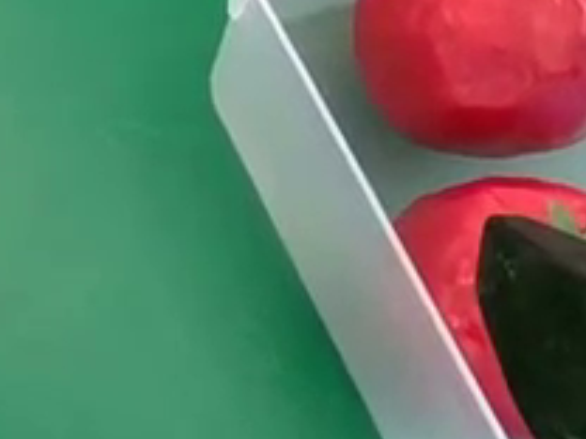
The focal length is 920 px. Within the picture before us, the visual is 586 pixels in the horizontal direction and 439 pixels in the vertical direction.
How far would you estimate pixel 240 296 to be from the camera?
0.261 metres

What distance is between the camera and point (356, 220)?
0.220 metres

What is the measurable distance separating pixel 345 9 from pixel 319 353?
0.104m

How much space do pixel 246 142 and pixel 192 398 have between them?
7.1 cm

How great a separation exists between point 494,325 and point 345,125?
6.89 inches

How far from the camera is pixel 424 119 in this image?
260 millimetres

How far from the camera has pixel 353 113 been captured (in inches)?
11.30

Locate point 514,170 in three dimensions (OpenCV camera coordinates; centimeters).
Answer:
(6.3, -1.6, 29.9)

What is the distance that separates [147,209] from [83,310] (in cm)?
3.4

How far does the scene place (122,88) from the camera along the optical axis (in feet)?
0.867

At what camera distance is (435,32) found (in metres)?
0.245

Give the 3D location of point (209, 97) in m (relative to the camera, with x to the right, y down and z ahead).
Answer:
(-0.025, -0.036, 0.273)

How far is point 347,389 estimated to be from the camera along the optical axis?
26.5 cm

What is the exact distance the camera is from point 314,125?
0.715ft

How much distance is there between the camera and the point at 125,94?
0.866 ft

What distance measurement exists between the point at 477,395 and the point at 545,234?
0.107 m

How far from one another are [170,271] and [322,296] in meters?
0.041

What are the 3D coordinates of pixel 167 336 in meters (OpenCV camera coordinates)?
(-0.034, 0.031, 0.250)
